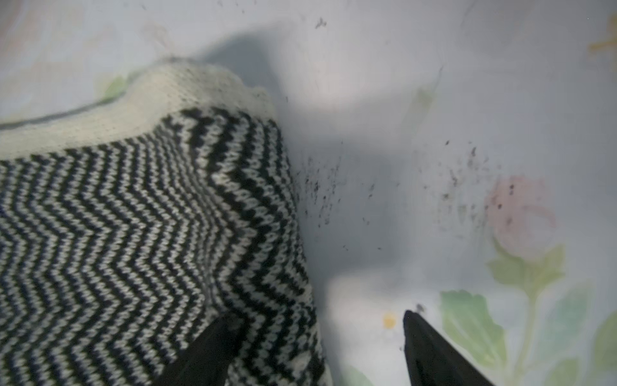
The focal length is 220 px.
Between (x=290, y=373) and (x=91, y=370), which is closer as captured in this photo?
(x=290, y=373)

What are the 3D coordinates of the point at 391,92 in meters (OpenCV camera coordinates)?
(0.043, -0.052, 0.115)

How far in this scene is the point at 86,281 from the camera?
4.95 inches

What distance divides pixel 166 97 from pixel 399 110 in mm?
113

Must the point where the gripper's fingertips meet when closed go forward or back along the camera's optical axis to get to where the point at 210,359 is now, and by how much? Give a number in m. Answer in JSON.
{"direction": "back", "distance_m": 0.019}

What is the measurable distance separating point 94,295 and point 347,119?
175 millimetres

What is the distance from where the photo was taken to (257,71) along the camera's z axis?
11.8cm

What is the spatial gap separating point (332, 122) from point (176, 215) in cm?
9.9

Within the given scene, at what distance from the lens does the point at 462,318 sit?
12.3cm

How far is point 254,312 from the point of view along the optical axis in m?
0.093

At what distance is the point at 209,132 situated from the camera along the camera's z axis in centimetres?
9.0

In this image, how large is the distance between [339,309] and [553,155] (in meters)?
0.138

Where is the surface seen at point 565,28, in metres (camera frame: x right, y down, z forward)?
(0.128, -0.080, 0.108)

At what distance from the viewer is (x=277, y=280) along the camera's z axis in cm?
9.7

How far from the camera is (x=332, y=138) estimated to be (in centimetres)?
11.9

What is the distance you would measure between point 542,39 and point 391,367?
0.598ft

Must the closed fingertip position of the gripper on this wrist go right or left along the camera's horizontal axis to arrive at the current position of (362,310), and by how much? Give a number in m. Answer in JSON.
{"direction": "right", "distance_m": 0.030}

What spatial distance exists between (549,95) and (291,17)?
0.139 m

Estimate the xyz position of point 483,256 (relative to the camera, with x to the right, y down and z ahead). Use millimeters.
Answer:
(96, 30, 119)

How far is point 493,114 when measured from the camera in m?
0.114

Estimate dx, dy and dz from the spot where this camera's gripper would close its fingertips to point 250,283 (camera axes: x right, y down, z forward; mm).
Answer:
(-26, -16, -2)

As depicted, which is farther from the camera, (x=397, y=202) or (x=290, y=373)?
(x=397, y=202)

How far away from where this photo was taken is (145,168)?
11.9cm

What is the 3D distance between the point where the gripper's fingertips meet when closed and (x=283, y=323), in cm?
1.2
